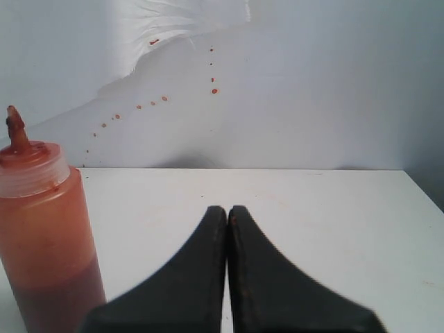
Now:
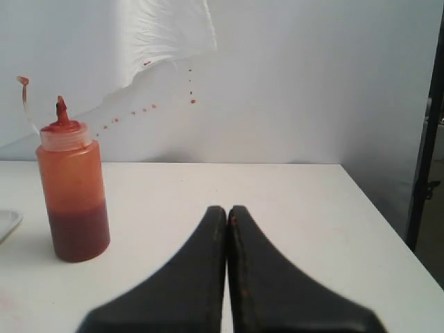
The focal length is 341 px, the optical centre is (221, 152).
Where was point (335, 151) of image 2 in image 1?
[398, 154]
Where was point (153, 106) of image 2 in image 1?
[164, 98]
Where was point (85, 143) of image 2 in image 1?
[57, 181]
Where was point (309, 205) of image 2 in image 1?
[379, 239]
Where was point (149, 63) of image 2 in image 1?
[157, 41]
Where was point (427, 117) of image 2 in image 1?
out of view
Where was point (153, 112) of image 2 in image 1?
[164, 105]
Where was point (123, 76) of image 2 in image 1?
[122, 61]
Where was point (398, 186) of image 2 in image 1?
out of view
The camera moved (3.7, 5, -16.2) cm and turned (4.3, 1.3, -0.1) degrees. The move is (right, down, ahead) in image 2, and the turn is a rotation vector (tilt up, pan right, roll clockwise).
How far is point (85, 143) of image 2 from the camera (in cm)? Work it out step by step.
Same point in image 1: (57, 181)
Lens distortion: small
Corrected for the turn = (57, 181) rotated by (-4.3, -1.3, 0.1) degrees = (46, 207)
Disparity in y = 207 - 143 = 64 px
Pixels from centre = 207 - 152 = 55 px
Depth = (focal length * move down - pixels from centre * move ahead) / disparity = (341 * 5 - 55 * (-16.2)) / 64 = (1705 - (-891)) / 64 = 2596 / 64 = 40.6 cm
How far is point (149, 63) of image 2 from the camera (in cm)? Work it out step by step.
Same point in image 1: (157, 41)
Lens distortion: small
Corrected for the turn = (157, 41) rotated by (-4.3, -1.3, 0.1) degrees = (151, 68)
Disparity in y = 68 - 63 = 5 px, too small to triangulate
Estimated depth ≈ 65.4 cm
